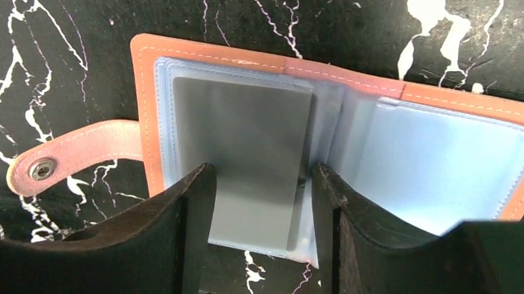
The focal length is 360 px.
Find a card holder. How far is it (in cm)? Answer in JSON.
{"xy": [435, 162], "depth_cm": 13.7}
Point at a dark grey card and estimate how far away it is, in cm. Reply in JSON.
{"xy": [241, 121], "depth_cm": 14.2}
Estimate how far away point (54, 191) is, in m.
0.195
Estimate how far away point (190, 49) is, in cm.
13.1
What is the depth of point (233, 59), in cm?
13.2
